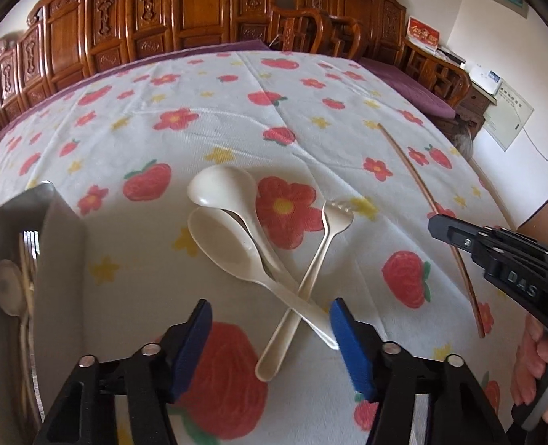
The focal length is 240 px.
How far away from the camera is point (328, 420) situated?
10.2cm

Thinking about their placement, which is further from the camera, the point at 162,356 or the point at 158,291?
the point at 158,291

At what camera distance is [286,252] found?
6.51 inches

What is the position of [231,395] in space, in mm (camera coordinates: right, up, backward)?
(-25, -100, -107)

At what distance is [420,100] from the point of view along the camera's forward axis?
0.709 metres

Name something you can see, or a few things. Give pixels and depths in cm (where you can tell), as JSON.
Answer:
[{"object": "cream fork", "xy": [320, 251], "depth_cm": 16.1}, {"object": "spoon", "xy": [7, 286]}, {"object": "grey utensil tray", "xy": [55, 259]}]

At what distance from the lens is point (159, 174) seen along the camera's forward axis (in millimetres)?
196

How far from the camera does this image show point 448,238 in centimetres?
14.0

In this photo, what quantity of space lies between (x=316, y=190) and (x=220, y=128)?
0.427 ft

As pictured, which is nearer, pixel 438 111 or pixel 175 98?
pixel 175 98

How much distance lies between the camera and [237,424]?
0.097 m

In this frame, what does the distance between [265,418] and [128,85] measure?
0.519 meters

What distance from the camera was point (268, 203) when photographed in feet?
0.618

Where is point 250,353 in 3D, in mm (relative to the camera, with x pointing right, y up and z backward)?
(-14, -78, -124)

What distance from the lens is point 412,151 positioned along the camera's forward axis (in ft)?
0.897

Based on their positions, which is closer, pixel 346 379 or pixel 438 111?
pixel 346 379

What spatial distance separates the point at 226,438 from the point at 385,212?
0.216 metres
